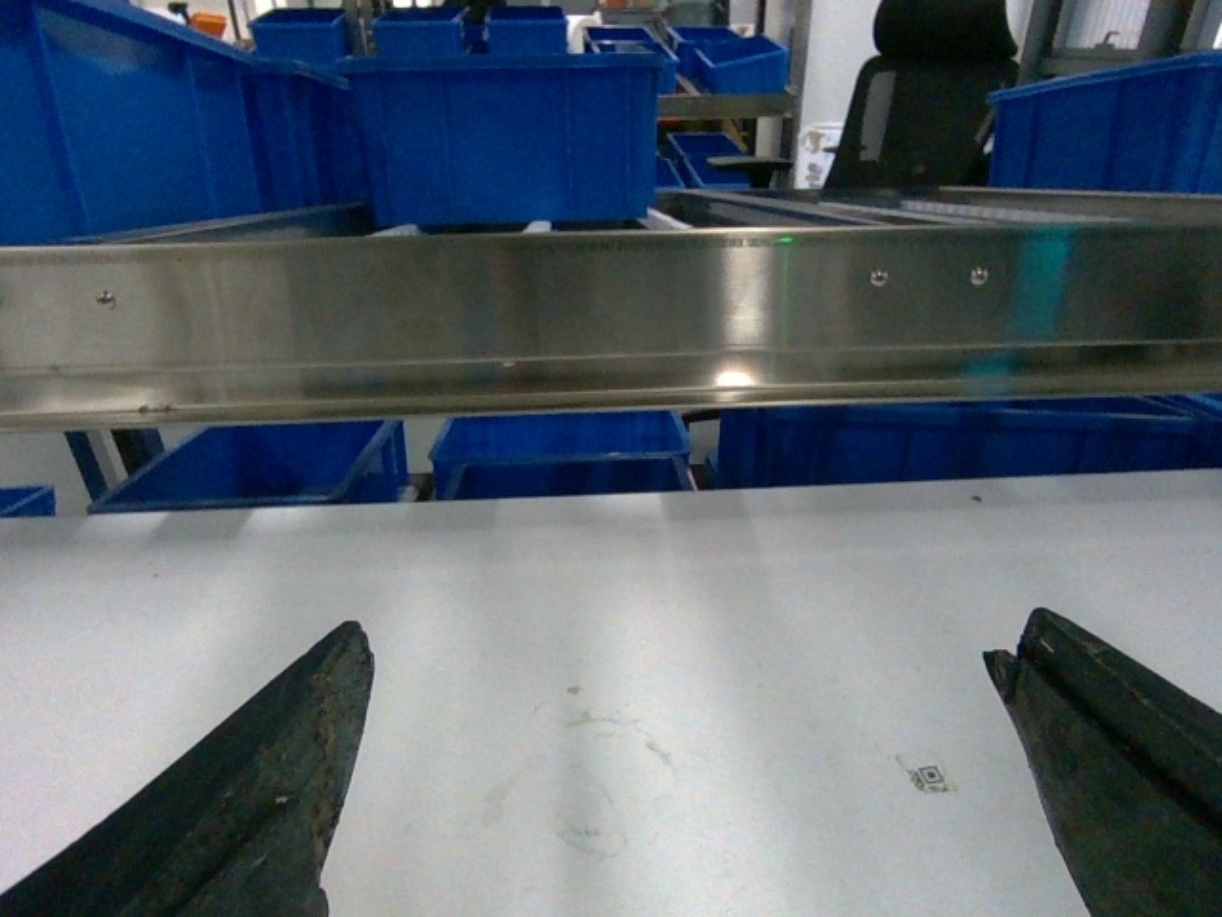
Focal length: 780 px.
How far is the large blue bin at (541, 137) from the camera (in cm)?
84.2
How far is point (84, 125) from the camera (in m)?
0.514
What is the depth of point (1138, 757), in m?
0.079
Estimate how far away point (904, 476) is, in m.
0.817
